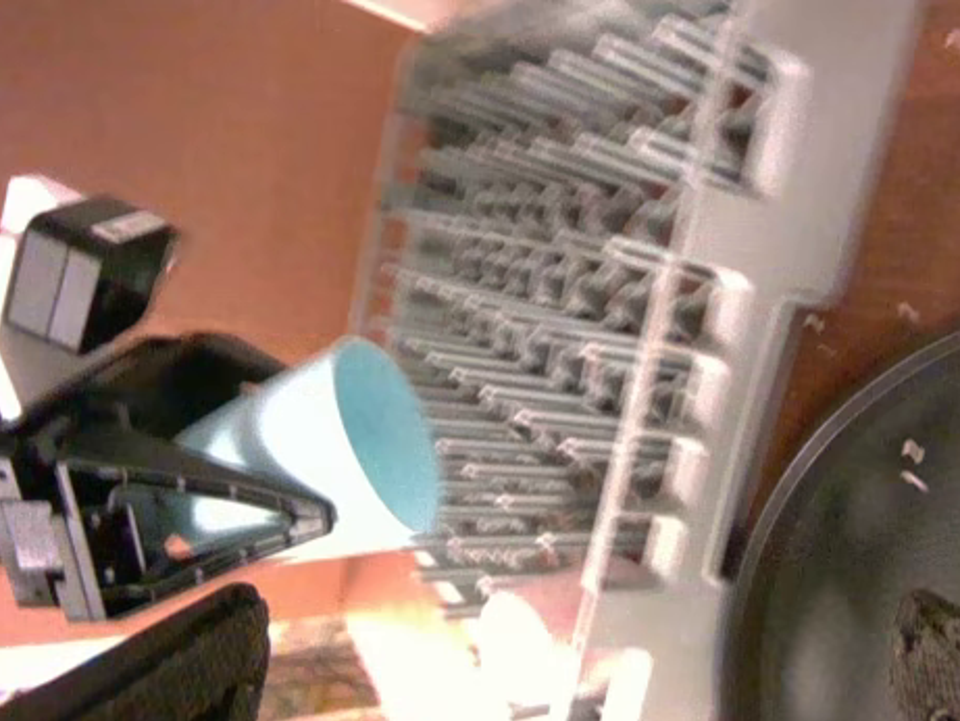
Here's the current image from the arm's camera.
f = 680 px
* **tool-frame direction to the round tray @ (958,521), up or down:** down
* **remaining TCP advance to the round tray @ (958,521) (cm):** 15.2
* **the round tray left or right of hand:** right
